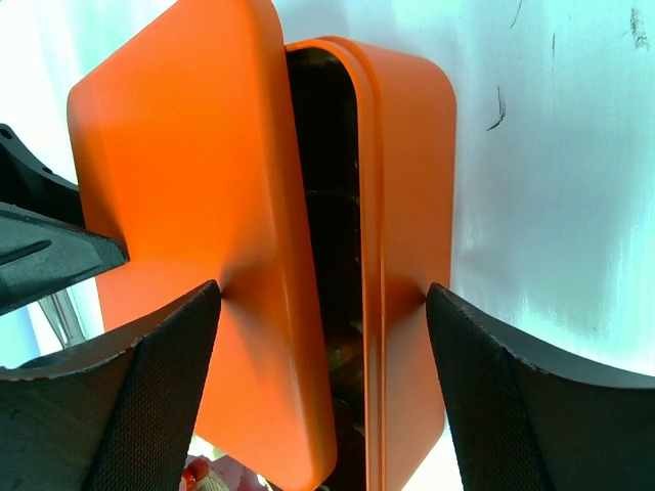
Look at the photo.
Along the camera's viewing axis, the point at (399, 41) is 0.16 m out.
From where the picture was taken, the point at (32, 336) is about 0.73 m away.
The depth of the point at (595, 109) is 0.12 m.
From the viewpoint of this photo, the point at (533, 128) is 0.14 m away.
